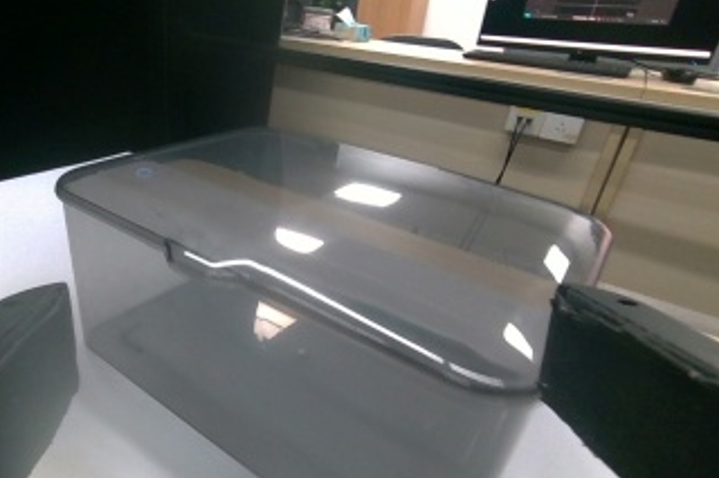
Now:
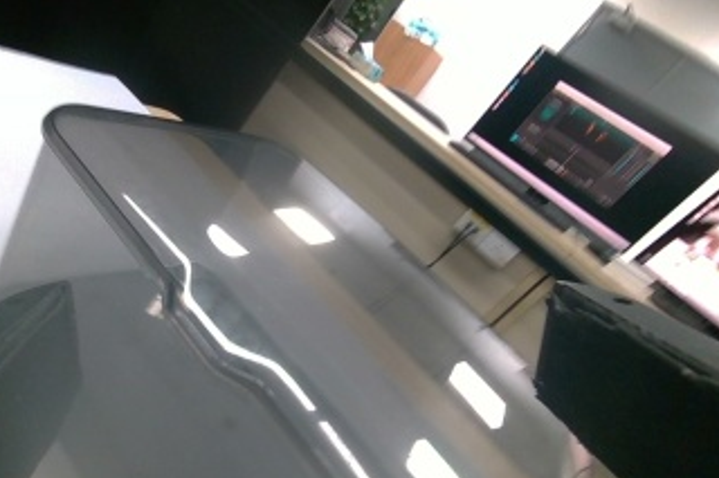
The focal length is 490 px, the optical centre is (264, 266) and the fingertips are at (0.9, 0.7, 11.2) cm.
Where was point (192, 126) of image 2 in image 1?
[180, 146]
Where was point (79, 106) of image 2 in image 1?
[76, 170]
